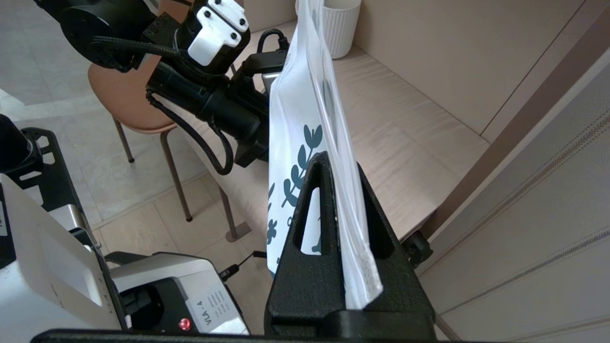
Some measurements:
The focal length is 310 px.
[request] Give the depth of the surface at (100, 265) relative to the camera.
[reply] It's roughly 489 mm from the lens.
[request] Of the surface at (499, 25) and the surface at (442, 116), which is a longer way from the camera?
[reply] The surface at (442, 116), I'd say.
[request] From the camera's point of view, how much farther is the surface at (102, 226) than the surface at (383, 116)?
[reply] Just about 658 mm.
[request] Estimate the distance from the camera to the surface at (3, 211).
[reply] The camera is 270 mm from the surface at (3, 211).
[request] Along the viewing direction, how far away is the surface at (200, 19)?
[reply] About 266 mm from the camera.
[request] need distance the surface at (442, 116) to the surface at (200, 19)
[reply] I get 398 mm.
